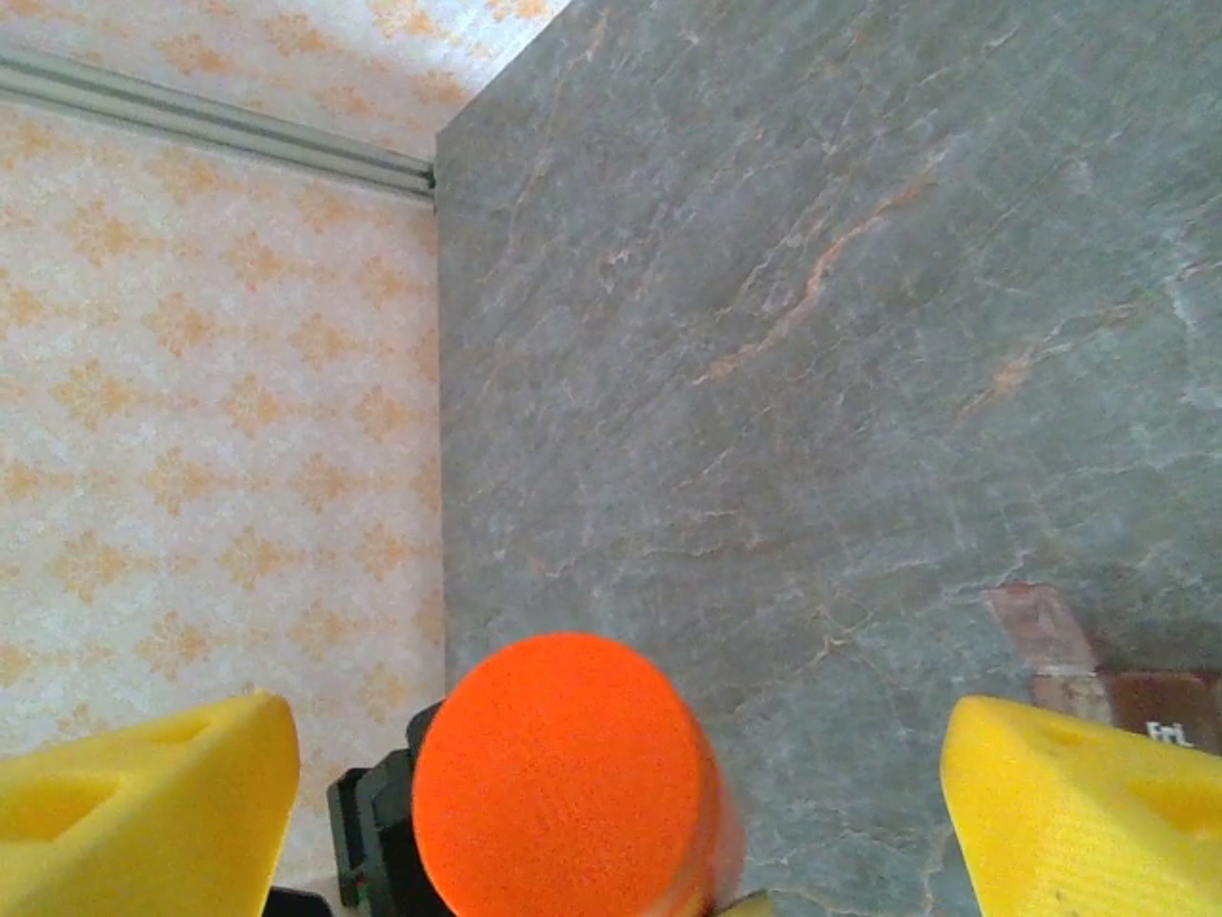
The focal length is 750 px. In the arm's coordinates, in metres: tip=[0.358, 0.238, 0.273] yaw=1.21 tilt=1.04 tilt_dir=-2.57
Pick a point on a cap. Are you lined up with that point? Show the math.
Cap: at (564, 772)
Where the gripper would land if it went straight down: right of the picture
Offset right in the picture ≈ -0.031 m
Offset up in the picture ≈ -0.015 m
Picture right, in the arm's axes = (cos(yaw), sin(yaw)) = (cos(1.21), sin(1.21)) = (0.353, 0.936)
Picture up, in the arm's axes = (-sin(yaw), cos(yaw)) = (-0.936, 0.353)
Move = offset right · picture right + offset up · picture up = -0.031 · (0.353, 0.936) + (-0.015) · (-0.936, 0.353) = (0.003, -0.034) m
New position = tip + move = (0.358, 0.238) + (0.003, -0.034) = (0.361, 0.204) m
Distance to move = √(0.003² + (-0.034)²) = 0.034 m
Lined up (within 0.02 m)? 0.034 ≥ 0.02, so no
